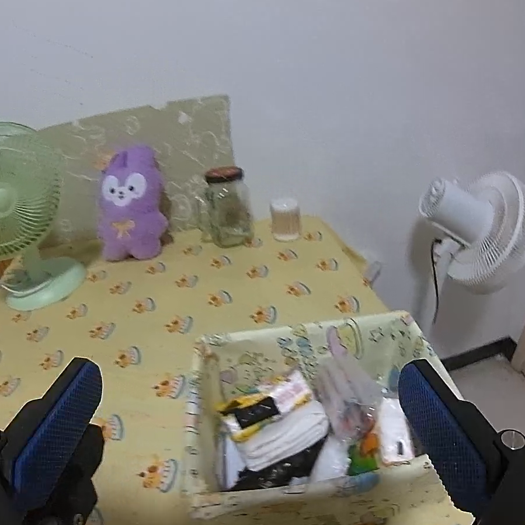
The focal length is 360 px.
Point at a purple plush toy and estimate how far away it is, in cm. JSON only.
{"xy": [133, 222], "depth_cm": 65.1}
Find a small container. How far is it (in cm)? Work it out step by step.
Pixel: (227, 225)
Edge pixels: (218, 168), (229, 246)
Apparent size = sqrt((229 - 218)**2 + (246 - 168)**2) = 79 px
Physical size ~ 15.1 cm
Distance from the camera = focal length * physical size / apparent size = 360 * 15.1 / 79 = 68.8 cm
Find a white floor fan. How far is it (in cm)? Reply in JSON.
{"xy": [490, 219], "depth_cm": 65.3}
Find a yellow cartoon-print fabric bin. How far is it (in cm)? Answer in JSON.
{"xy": [230, 364], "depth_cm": 31.3}
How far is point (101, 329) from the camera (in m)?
0.494
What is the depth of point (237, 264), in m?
0.627
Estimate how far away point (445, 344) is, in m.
1.111
